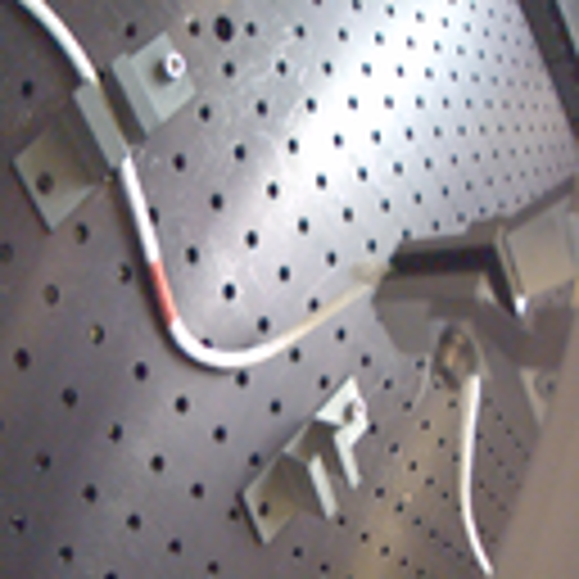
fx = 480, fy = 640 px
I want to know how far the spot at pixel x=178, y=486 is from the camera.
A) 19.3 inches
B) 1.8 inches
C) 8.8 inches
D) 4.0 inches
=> C)
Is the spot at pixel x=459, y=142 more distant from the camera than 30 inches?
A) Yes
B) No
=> B)
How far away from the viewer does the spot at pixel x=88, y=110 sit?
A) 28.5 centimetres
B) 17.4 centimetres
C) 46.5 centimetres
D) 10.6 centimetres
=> B)
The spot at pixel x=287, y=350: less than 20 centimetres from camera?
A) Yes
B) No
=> B)
